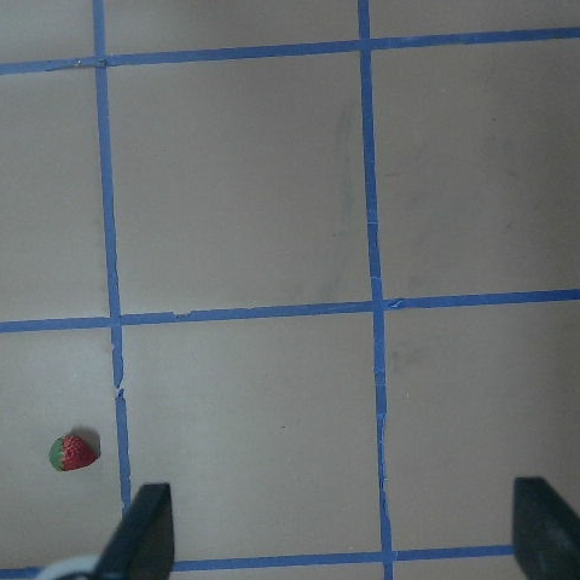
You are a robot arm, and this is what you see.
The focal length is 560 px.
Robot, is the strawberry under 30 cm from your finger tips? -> no
